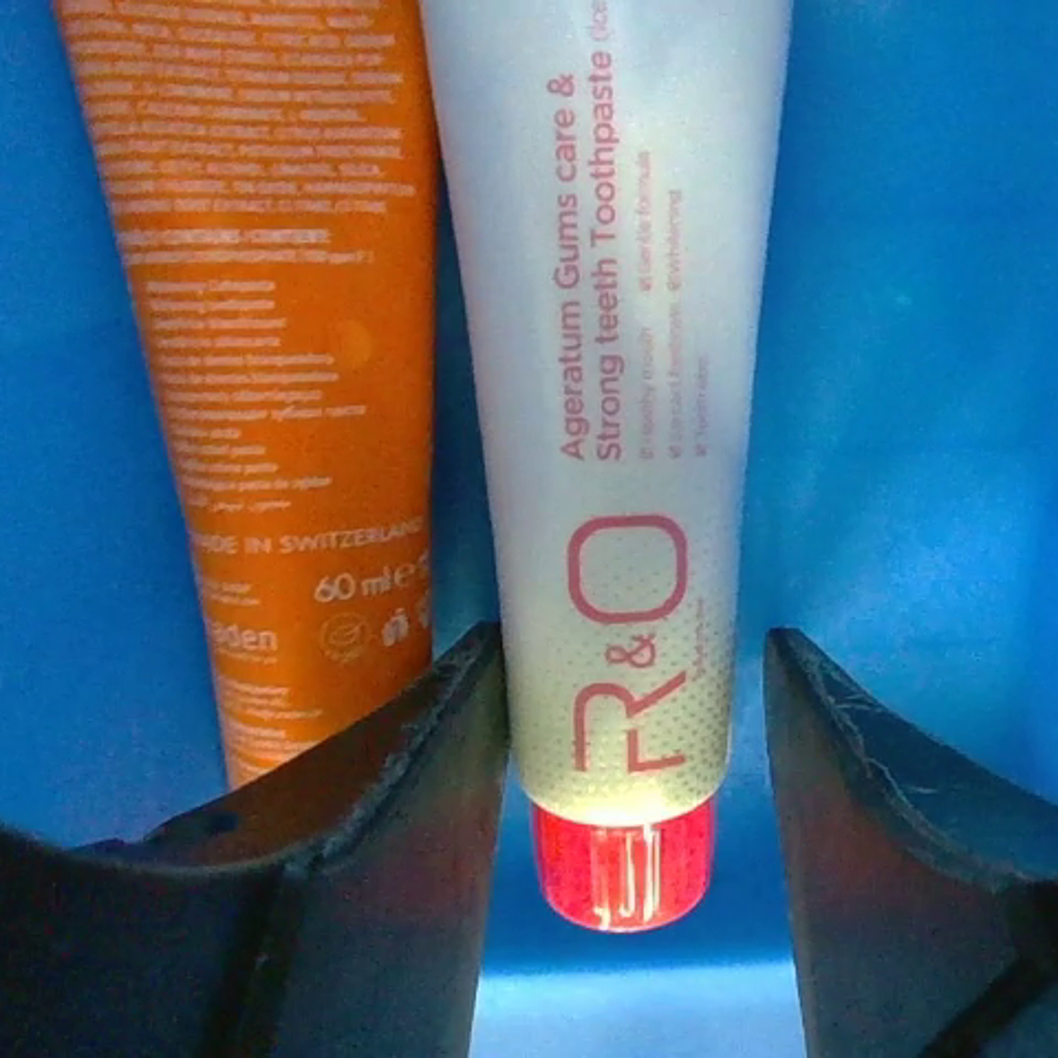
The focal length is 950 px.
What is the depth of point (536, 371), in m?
0.11
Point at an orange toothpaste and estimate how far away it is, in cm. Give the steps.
Pixel: (283, 331)
Opposite edges: (154, 391), (433, 328)
Span in pixels = √((433 − 154)² + (391 − 328)²) = 286 px
Actual span ≈ 3.5 cm
Distance from the camera = focal length × actual span ÷ span in pixels = 950 × 3.5 ÷ 286 = 11.6 cm
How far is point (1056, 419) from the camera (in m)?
0.14
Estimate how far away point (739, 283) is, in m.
0.11
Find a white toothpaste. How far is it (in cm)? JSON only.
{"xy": [613, 331], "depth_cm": 10.8}
